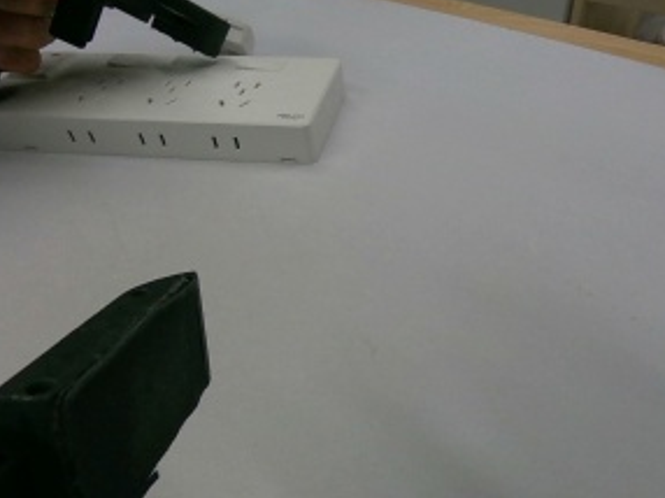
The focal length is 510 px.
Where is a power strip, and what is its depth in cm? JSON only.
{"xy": [138, 105], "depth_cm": 28.5}
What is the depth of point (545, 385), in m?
0.176
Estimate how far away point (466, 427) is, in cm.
16.6
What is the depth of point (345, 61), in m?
0.379
